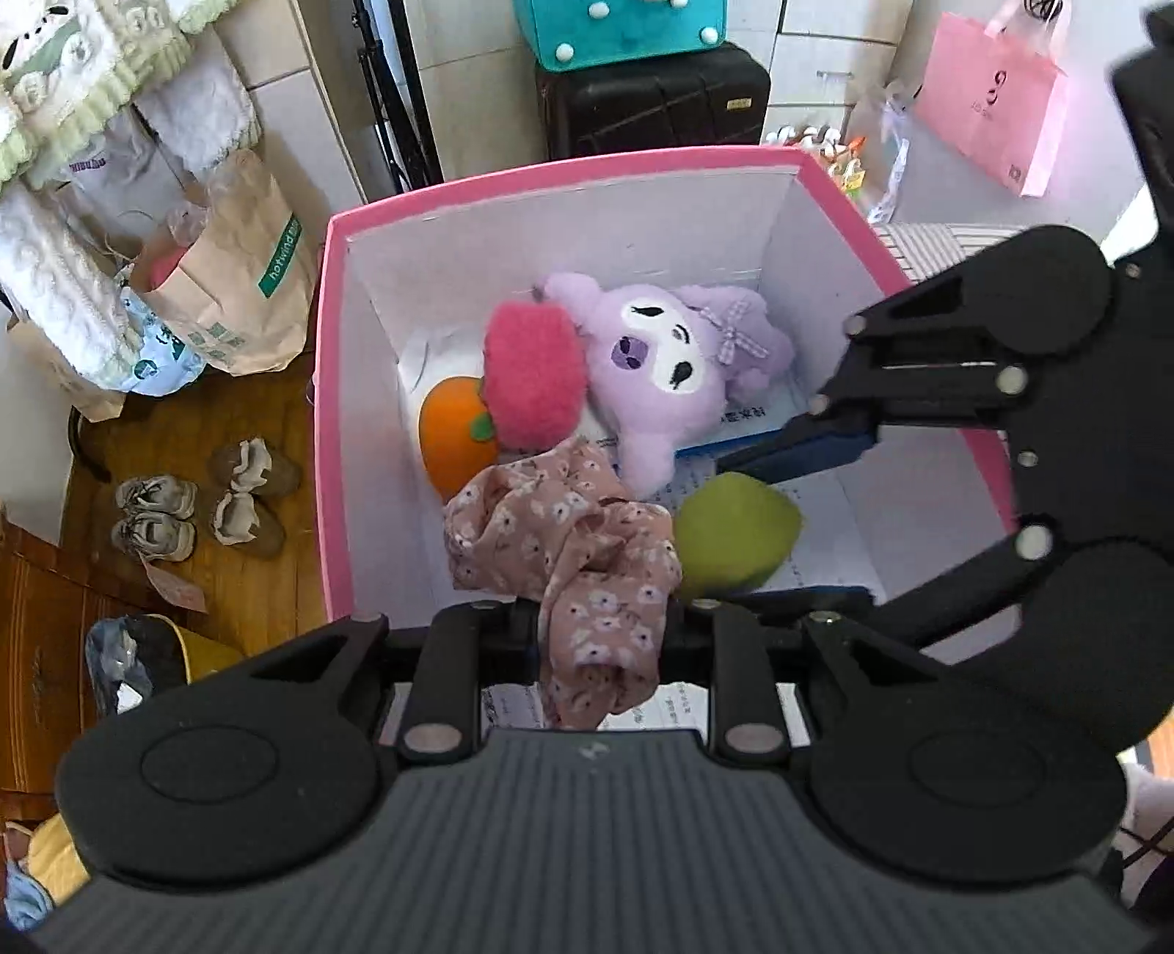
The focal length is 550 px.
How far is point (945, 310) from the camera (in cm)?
12.7
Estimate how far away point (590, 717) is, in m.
0.106
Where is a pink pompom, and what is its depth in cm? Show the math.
Pixel: (536, 365)
Edge pixels: (484, 374), (586, 379)
Size in pixels = sqrt((586 - 484)^2 + (379 - 374)^2) = 102 px
Actual size ≈ 3.9 cm
Depth = focal length * actual size / size in pixels = 550 * 3.9 / 102 = 21.0 cm
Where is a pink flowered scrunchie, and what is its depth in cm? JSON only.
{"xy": [552, 531], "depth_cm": 12.1}
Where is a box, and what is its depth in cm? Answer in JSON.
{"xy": [417, 273], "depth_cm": 21.8}
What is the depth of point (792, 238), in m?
0.229
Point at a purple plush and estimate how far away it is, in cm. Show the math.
Pixel: (752, 352)
Edge pixels: (715, 286), (769, 385)
Size in pixels = sqrt((769 - 715)^2 + (385 - 286)^2) = 113 px
Actual size ≈ 5.2 cm
Depth = focal length * actual size / size in pixels = 550 * 5.2 / 113 = 25.3 cm
